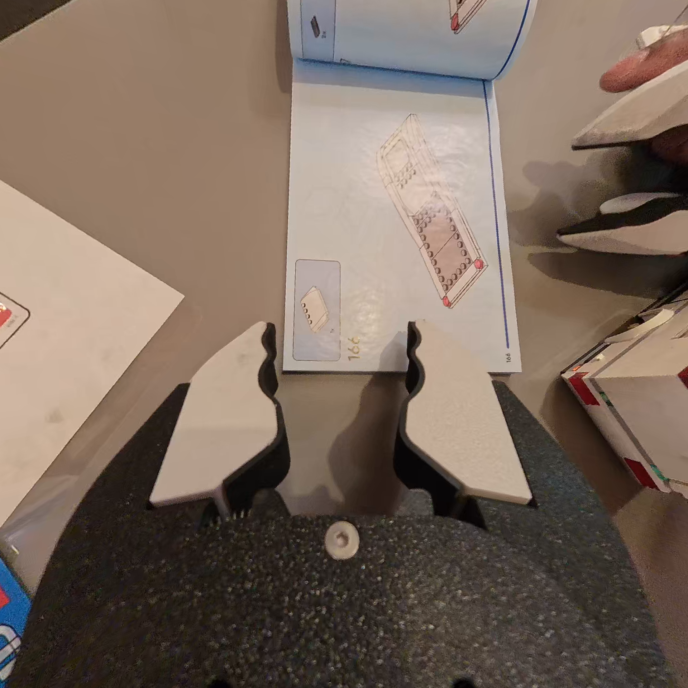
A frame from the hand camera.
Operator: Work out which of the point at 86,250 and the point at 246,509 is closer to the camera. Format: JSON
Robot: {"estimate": "point at 246,509"}
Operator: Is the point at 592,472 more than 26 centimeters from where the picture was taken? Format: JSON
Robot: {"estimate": false}
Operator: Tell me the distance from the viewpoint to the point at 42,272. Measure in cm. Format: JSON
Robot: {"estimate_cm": 14.2}
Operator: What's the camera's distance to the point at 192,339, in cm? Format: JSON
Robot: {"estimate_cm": 14.6}
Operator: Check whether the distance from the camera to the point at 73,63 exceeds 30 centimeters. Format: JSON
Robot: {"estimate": false}
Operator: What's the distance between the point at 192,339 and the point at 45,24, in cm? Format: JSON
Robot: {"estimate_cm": 20.0}
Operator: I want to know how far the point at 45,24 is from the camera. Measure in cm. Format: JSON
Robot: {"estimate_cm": 16.3}
